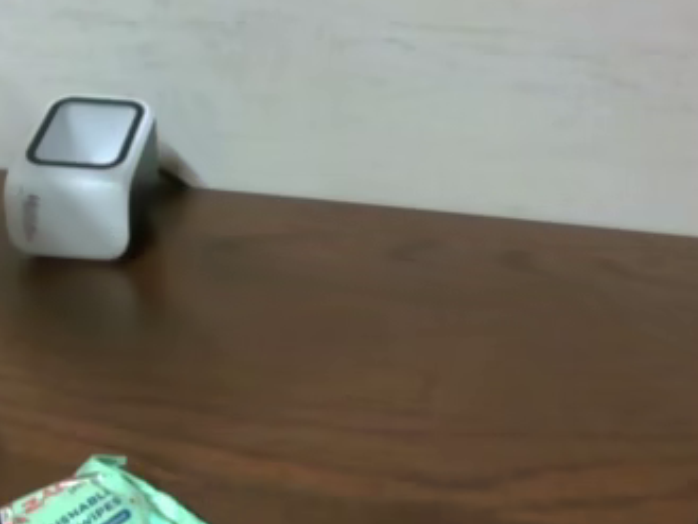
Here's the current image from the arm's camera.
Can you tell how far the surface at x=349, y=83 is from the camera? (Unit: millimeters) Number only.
574
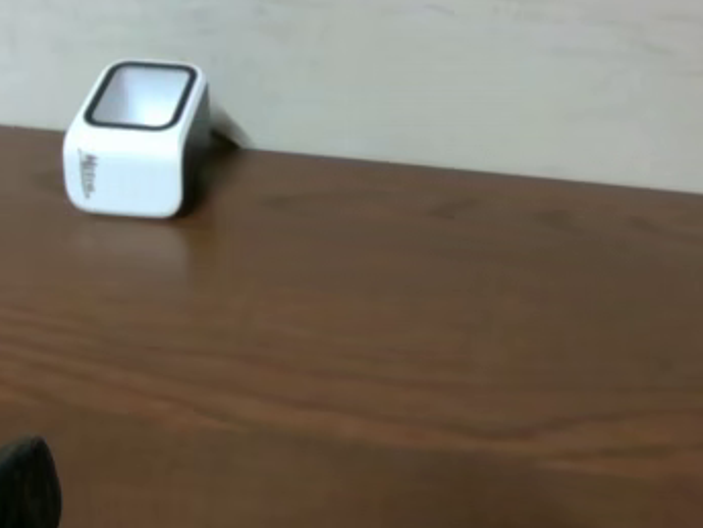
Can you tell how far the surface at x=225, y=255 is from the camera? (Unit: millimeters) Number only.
460
